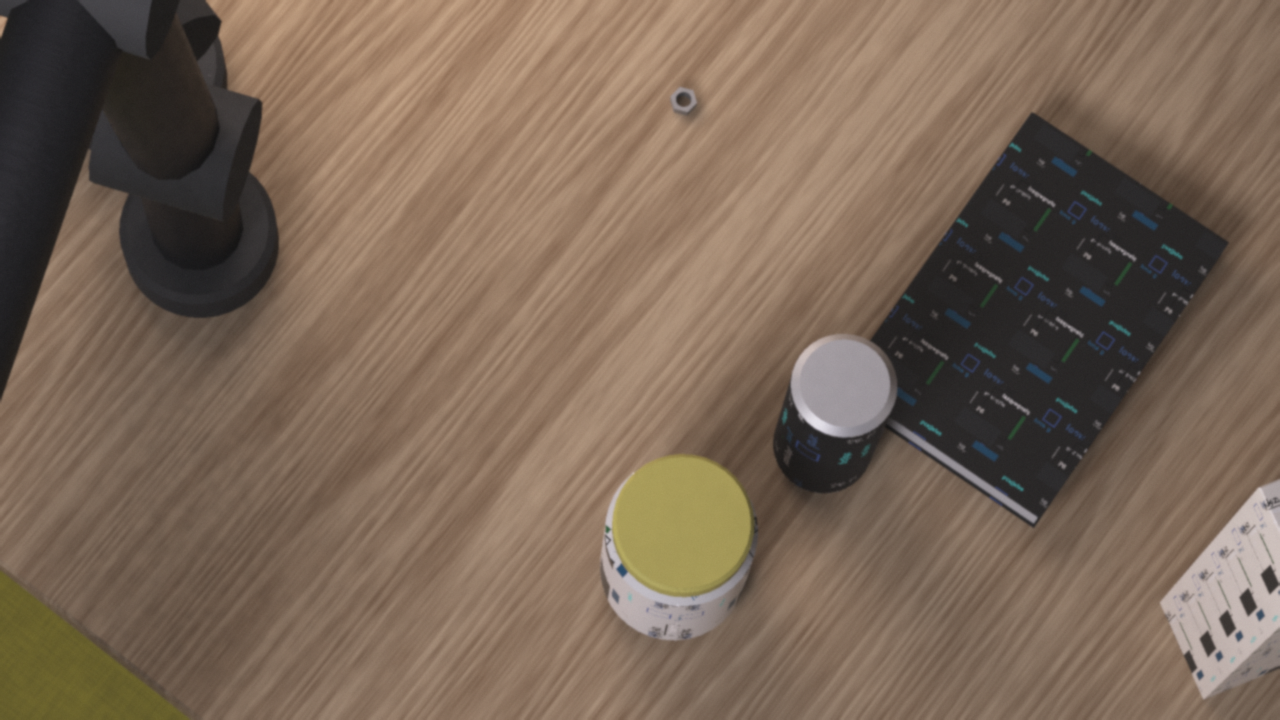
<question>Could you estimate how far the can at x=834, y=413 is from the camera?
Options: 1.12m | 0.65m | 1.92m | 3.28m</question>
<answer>1.92m</answer>
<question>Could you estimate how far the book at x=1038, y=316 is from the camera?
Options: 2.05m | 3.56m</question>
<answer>2.05m</answer>
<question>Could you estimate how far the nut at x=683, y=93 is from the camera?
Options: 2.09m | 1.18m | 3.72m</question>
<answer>2.09m</answer>
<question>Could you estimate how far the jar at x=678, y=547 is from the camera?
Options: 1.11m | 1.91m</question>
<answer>1.91m</answer>
